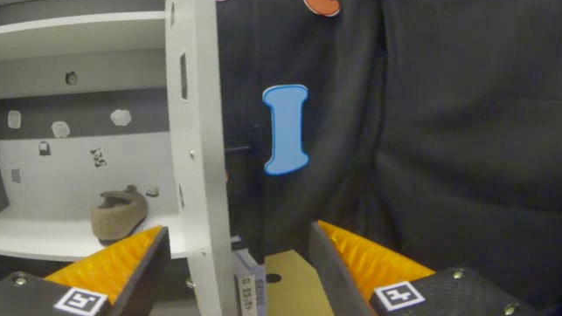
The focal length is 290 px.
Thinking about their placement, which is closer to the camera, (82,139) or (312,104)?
(82,139)

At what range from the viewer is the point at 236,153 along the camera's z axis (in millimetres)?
861

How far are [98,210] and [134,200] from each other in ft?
0.375

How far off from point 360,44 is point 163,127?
77.3 cm

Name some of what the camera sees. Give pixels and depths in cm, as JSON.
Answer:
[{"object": "white bottom shelf", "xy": [42, 237], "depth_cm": 40.4}]

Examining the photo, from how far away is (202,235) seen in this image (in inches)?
8.62

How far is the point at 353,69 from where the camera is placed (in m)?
0.952

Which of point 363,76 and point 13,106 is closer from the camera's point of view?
point 13,106

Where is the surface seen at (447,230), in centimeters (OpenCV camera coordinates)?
(53.2, 28.3, 76.7)

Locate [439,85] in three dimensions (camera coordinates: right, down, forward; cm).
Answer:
(52.4, -23.8, 79.0)

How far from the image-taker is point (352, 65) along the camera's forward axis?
0.951m

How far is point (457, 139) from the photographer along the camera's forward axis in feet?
2.439

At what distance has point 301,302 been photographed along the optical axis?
768 mm

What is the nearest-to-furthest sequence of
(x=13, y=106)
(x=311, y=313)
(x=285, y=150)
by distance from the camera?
(x=13, y=106) < (x=311, y=313) < (x=285, y=150)

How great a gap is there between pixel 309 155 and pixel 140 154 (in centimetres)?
56.6

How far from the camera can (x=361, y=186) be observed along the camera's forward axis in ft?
3.661

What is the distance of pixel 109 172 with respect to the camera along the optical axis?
1.960 feet

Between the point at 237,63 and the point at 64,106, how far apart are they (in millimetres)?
508
